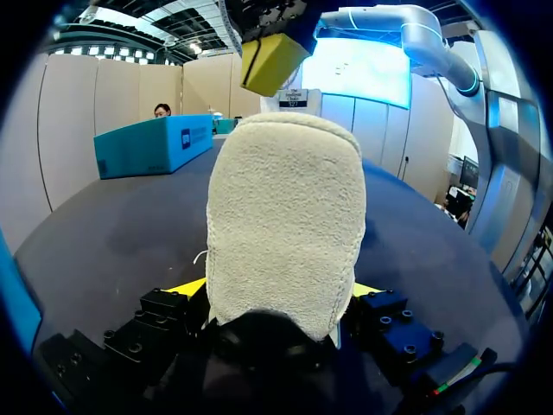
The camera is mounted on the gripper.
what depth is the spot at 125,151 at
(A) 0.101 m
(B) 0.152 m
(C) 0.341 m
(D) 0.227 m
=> C
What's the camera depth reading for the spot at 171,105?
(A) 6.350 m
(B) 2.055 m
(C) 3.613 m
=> B
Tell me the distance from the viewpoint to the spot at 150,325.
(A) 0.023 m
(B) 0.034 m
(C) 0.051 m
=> C
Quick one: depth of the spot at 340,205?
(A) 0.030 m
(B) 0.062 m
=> B
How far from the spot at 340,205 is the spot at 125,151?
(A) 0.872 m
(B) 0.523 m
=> B
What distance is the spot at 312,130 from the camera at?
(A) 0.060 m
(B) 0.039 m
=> A
